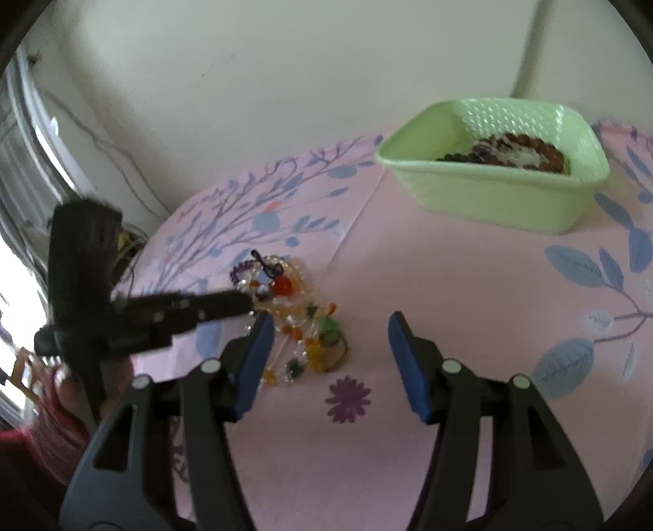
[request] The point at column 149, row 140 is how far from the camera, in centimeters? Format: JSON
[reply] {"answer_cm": 47.8}
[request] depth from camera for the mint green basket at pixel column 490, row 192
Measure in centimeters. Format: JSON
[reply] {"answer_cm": 12.6}
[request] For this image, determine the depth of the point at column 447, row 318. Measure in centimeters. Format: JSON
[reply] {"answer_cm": 12.5}
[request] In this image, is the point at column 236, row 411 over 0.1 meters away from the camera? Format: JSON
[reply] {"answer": false}
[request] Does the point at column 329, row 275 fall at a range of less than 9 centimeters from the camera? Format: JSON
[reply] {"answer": false}
